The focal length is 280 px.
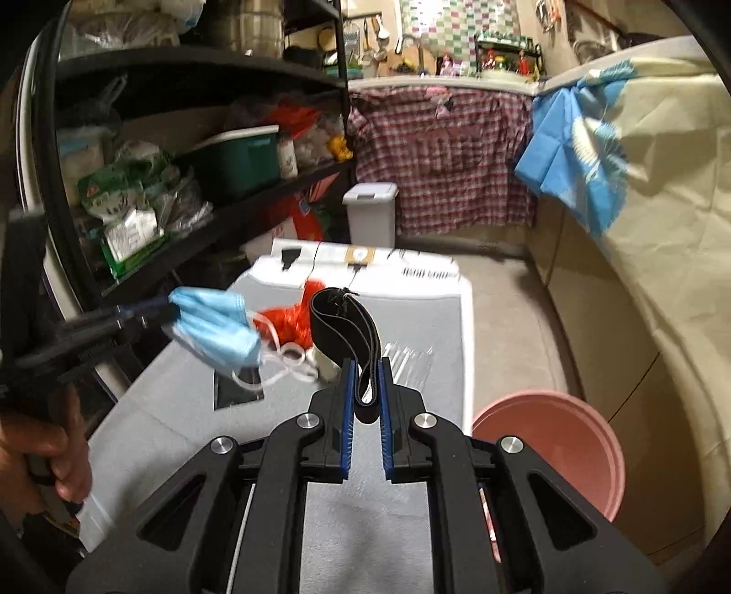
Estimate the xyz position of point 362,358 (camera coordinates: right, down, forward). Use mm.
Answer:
(-2, 27, 129)

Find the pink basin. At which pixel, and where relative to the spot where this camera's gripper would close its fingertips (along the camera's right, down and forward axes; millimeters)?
(571,438), offset (310, 173, 170)

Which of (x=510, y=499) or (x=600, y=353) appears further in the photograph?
(x=600, y=353)

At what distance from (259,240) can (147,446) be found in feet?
1.918

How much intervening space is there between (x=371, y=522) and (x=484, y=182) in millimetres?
1205

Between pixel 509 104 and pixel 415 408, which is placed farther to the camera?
pixel 509 104

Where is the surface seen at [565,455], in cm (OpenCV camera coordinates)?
(31.6, 24.7, 30.7)

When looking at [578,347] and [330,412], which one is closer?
[330,412]

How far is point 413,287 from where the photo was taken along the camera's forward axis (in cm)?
49.6

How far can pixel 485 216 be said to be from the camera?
1115mm

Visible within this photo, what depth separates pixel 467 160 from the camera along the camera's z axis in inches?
39.90

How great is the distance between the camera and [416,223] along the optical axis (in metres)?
1.220

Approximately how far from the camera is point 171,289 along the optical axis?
1.785 ft

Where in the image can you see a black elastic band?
(342, 315)

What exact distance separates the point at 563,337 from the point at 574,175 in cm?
53.6

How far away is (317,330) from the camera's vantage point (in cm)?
14.3

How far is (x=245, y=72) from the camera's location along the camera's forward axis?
1.569 ft

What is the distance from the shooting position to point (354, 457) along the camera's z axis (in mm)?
253

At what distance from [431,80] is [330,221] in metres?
0.793
